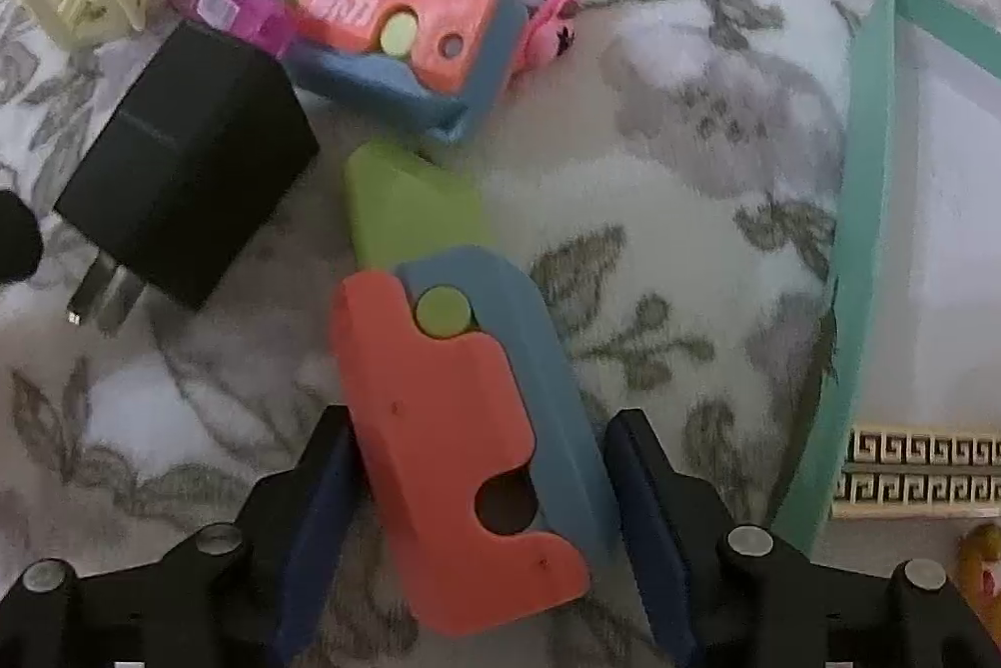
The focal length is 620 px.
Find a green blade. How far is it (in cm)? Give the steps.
Pixel: (406, 208)
Edge pixels: (346, 213), (469, 180)
Size in pixels = √((469 - 346)² + (213 - 180)²) = 127 px
Actual size ≈ 2.7 cm
Distance = focal length × actual size / size in pixels = 620 × 2.7 / 127 = 13.2 cm
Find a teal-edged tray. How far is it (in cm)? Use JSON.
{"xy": [866, 179], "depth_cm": 12.5}
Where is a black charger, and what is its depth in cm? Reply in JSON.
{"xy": [187, 169], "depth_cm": 10.6}
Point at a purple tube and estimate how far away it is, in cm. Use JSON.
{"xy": [232, 8], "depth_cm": 13.4}
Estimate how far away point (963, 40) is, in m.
0.14
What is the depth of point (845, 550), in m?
0.11
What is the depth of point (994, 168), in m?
0.15
